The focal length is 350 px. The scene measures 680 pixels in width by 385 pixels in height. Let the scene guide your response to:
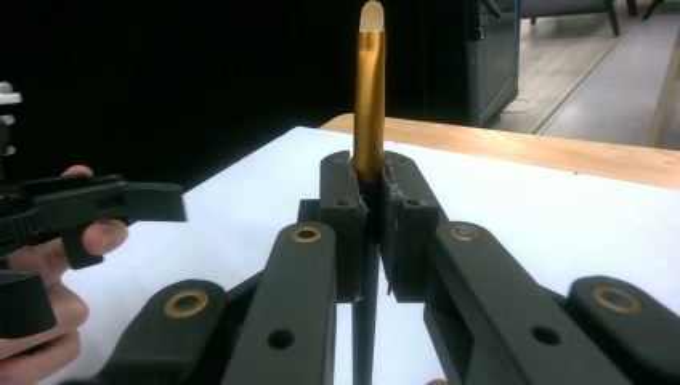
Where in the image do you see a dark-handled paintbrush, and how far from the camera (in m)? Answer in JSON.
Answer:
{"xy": [369, 97], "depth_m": 0.099}

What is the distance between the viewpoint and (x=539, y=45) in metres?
2.826

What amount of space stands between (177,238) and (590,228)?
1.285 ft

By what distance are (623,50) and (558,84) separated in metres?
0.651

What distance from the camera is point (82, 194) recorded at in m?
0.195

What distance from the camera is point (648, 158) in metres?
0.343

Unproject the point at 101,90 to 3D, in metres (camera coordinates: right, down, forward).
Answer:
(-0.618, -0.265, 0.900)

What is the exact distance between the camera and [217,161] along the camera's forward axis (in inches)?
46.71

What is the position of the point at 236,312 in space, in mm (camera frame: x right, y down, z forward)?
(-19, 23, 66)

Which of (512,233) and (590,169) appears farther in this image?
(590,169)

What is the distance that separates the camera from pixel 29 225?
0.185 m

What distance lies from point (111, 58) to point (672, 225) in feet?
3.702

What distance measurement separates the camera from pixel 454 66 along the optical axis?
1351 millimetres

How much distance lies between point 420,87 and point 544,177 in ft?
3.677

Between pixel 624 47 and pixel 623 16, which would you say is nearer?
pixel 624 47

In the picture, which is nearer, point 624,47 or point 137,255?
point 137,255

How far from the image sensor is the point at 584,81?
81.88 inches

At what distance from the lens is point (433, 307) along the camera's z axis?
82 millimetres
